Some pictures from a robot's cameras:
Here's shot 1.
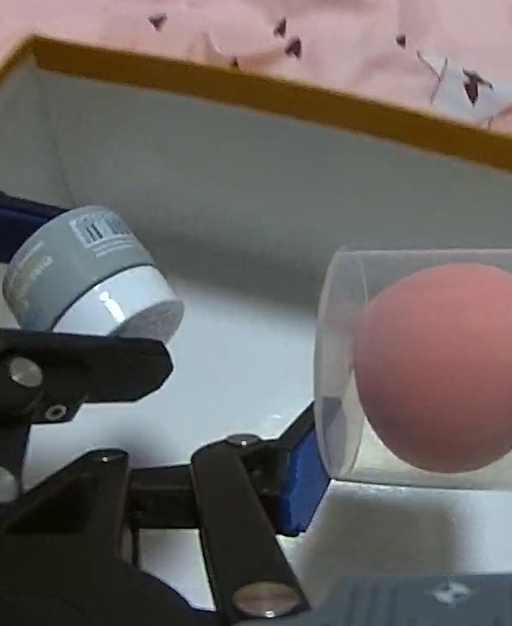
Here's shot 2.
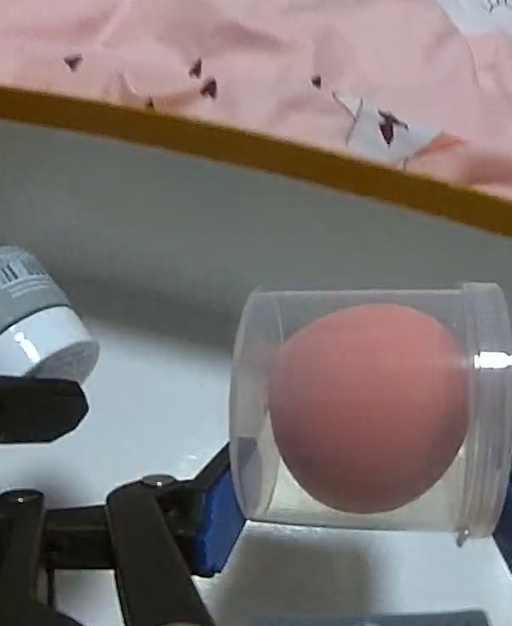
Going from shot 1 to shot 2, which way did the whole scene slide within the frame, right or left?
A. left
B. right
A. left
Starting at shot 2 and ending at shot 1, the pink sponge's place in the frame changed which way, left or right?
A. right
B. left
A. right
